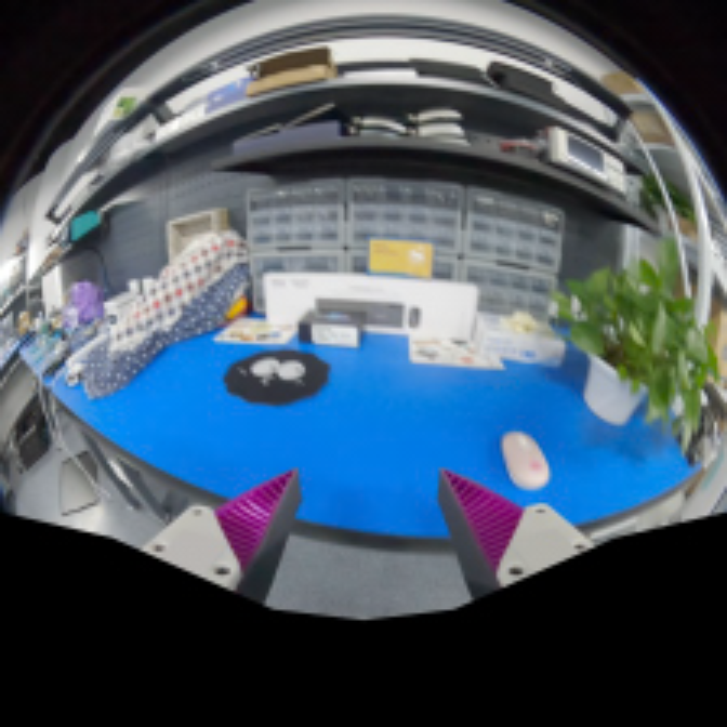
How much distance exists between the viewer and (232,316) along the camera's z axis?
2.537 feet

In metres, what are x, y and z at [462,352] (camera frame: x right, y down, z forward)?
(0.226, -0.024, 0.627)

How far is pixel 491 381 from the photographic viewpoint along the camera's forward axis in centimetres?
52.5

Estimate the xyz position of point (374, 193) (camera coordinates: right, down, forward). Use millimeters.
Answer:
(26, -413, 604)

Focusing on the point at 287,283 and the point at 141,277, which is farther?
the point at 141,277

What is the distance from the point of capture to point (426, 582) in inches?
31.05

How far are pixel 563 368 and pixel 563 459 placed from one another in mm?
340

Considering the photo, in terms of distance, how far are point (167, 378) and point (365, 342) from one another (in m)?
0.465

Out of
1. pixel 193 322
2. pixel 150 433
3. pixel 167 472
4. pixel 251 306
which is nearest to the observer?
pixel 167 472

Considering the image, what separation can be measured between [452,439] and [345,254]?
526 millimetres

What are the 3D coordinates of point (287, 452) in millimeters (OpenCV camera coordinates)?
(-103, 121, 358)

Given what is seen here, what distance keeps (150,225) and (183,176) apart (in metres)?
0.301

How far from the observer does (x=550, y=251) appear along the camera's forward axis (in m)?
0.590

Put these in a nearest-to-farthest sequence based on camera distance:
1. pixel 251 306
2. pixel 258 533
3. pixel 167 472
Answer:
pixel 258 533 < pixel 167 472 < pixel 251 306

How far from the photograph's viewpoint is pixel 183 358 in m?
0.583

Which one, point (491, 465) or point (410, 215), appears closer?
point (491, 465)

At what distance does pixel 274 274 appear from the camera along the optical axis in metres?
0.696

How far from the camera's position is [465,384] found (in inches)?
20.16

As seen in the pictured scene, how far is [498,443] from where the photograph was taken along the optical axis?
0.374 metres

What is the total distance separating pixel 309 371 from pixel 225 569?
19.17 inches

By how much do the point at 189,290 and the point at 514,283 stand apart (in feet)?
2.863

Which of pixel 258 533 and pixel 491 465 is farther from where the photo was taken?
pixel 491 465

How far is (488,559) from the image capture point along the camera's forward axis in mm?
68
